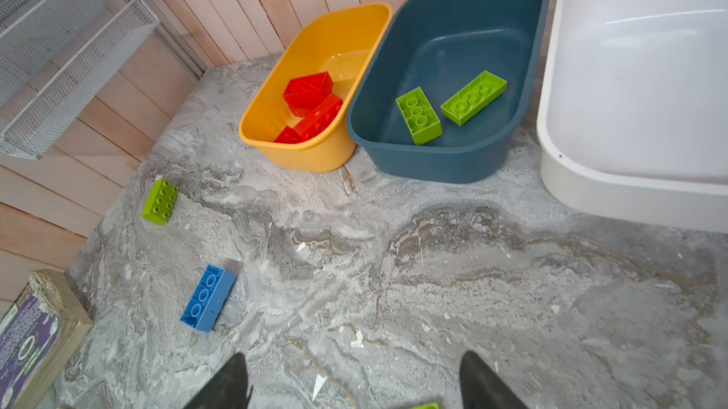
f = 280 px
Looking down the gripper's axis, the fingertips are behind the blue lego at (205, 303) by 0.181 meters.
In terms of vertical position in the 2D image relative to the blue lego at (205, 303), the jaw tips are further down.
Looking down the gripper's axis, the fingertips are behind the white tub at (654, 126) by 0.185 meters.
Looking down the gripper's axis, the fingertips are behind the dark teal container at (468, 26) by 0.378 meters.
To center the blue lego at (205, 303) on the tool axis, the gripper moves 0.175 meters left and 0.149 meters down.
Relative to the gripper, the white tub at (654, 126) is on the right.
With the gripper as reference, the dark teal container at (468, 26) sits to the right.
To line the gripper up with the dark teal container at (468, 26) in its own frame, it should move 0.148 meters right and 0.124 meters up.
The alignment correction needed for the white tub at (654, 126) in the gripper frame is 0.256 meters right and 0.040 meters up.
